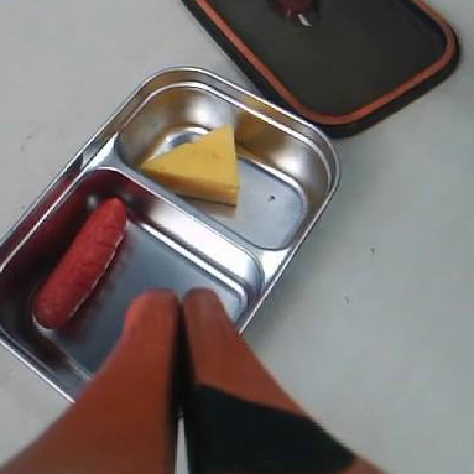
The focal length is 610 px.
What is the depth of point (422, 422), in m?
0.363
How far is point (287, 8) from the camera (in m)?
0.511
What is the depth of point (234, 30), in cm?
50.9
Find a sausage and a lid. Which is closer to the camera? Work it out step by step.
Sausage: at (90, 253), depth ≈ 40.2 cm
Lid: at (324, 30), depth ≈ 50.2 cm
Comparison: 40.2 < 50.2
Answer: sausage
